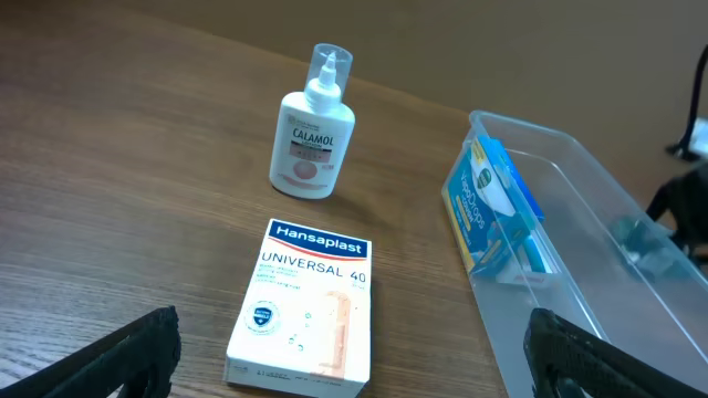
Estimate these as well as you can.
To center the gripper on the white Hansaplast box @ 299,352, go left or right? Reply in plain English.
Answer: Compared with the jaws, the white Hansaplast box @ 299,352 is off to the left.
Camera distance of the white Hansaplast box @ 299,352? Reply in plain English.
Answer: From where the picture was taken, the white Hansaplast box @ 299,352 is about 20.3 cm away.
How far is the container @ 627,287 from my fingertips? Reply in plain English.
Answer: The straight-line distance between the gripper tips and the container @ 627,287 is 31.7 cm.
Which way, up or down in the wrist camera picture, should the jaws move so they point straight at the white Hansaplast box @ 299,352? Reply in plain English.
Answer: As shown by the wrist cam, the gripper reaches the white Hansaplast box @ 299,352 in aim by moving down.
